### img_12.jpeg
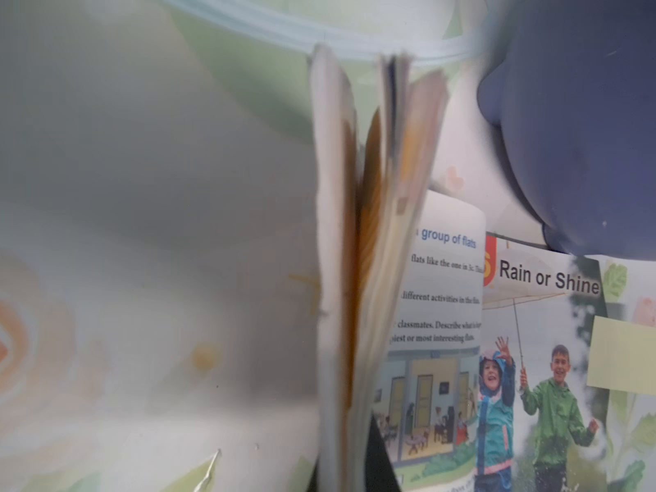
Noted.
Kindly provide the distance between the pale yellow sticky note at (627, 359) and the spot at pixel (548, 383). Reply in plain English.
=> I'd say 10.9 cm.
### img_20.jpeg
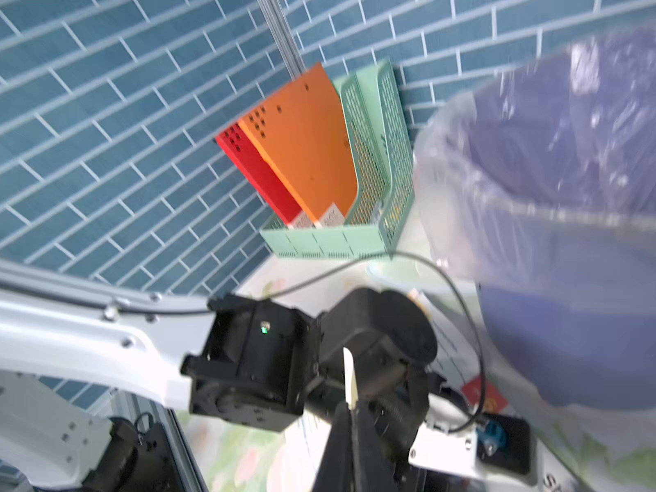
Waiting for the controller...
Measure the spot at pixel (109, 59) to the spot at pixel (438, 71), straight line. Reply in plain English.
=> Close to 61.6 cm.
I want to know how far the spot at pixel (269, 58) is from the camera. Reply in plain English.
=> About 73.0 cm.
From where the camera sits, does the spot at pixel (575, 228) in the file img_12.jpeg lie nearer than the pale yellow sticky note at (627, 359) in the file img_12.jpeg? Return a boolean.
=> True
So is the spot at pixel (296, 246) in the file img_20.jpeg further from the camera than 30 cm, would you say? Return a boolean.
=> True
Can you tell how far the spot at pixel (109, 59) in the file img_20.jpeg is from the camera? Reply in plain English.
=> Somewhere near 53.6 cm.
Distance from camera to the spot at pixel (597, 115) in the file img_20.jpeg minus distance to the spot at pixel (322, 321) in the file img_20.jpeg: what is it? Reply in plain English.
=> Around 7.2 cm deeper.
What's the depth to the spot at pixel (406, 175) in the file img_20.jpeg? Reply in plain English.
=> About 62.4 cm from the camera.
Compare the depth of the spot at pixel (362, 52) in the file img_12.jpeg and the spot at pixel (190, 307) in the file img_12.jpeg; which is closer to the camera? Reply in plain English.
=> The spot at pixel (190, 307) in the file img_12.jpeg, by the look of it.
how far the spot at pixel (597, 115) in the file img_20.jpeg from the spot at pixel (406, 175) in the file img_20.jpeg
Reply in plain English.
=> Looks like 36.9 cm.
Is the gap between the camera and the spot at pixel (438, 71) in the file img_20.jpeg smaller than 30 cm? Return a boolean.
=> False
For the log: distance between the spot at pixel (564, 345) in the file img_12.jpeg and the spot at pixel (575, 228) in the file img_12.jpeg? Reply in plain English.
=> Roughly 8.2 cm.
